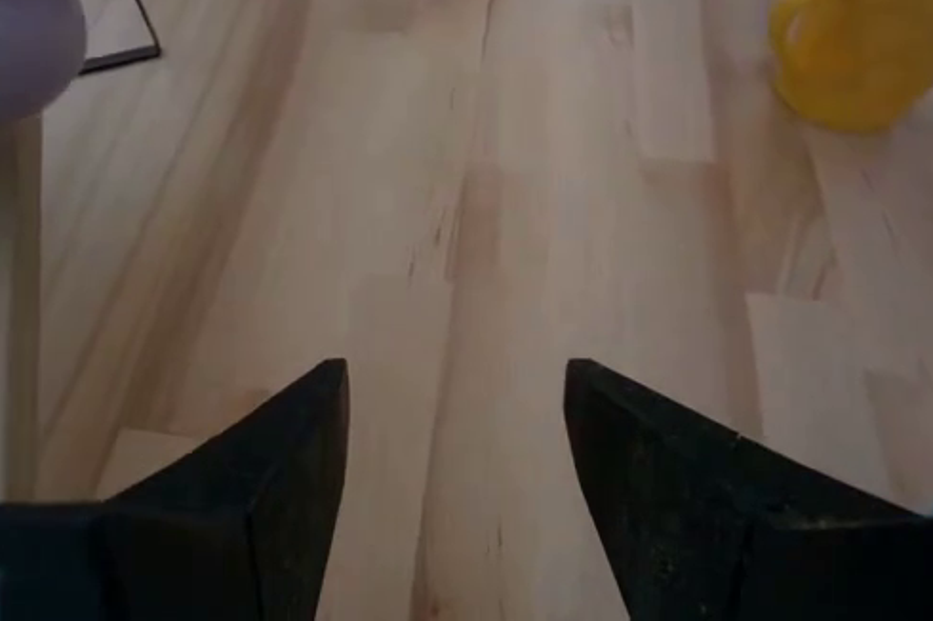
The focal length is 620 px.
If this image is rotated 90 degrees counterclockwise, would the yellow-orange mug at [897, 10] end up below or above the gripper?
above

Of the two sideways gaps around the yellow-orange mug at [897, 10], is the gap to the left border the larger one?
yes

